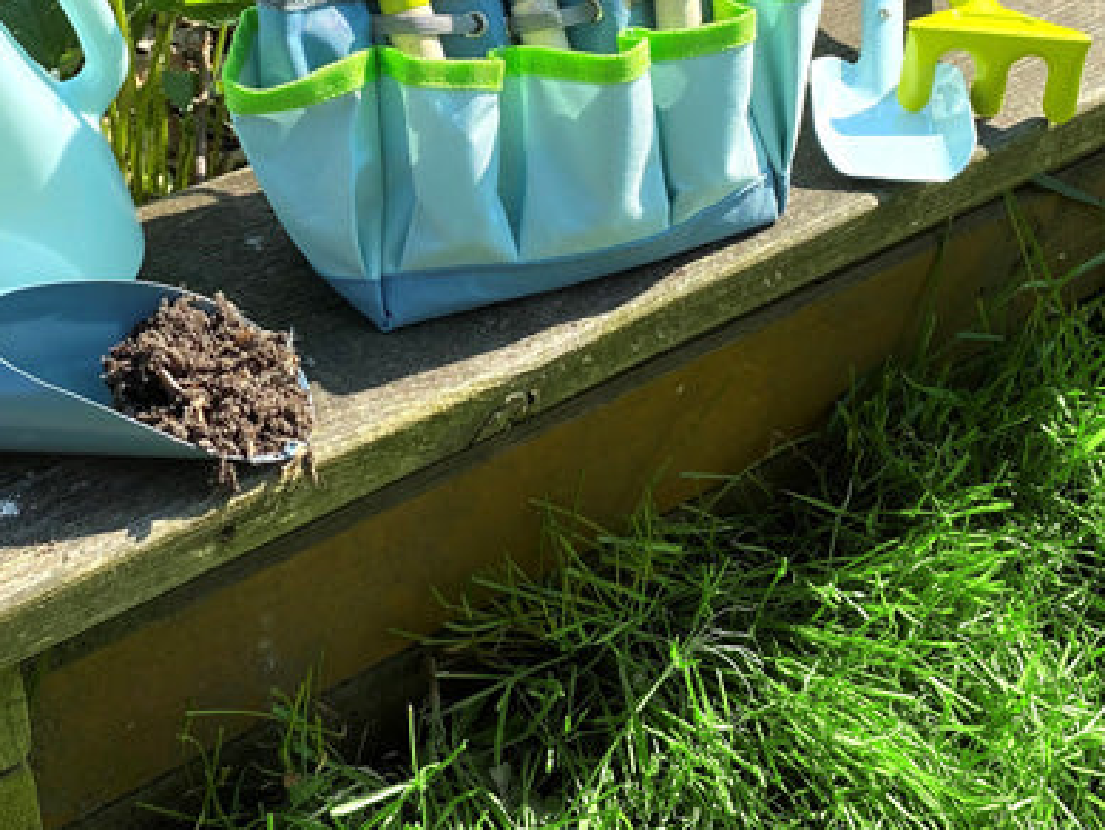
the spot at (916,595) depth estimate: 114.9 cm
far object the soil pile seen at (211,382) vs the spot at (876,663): the spot at (876,663)
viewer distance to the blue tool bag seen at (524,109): 96.8 cm
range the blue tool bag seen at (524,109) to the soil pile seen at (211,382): 15.1 cm
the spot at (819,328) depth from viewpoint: 116.3 cm
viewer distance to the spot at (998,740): 107.9 cm
